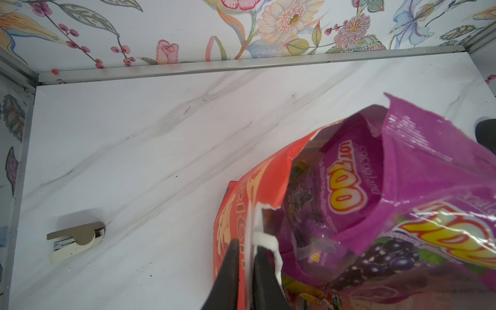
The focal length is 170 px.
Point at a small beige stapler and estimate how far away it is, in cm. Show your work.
Location: (85, 236)
Endpoints: (73, 227), (79, 252)
Size in the image = sqrt((79 - 73)^2 + (252 - 227)^2) = 26 px
Real size: about 3.5 cm
Depth = focal length * real size / size in the image = 170 * 3.5 / 26 = 22.9 cm
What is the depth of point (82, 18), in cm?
28.4
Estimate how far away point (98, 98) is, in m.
0.335
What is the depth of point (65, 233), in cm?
24.8
